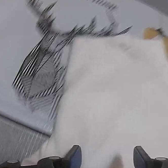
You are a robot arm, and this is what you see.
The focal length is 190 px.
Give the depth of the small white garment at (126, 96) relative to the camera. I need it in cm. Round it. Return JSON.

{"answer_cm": 24}

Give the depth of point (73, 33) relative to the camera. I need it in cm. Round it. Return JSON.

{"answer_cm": 27}

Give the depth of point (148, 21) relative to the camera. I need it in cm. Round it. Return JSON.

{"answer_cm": 34}

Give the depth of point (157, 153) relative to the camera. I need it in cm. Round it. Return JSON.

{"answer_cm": 21}

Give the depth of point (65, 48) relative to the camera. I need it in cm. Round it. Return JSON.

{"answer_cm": 26}

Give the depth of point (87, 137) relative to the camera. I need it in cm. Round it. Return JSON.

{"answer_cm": 21}

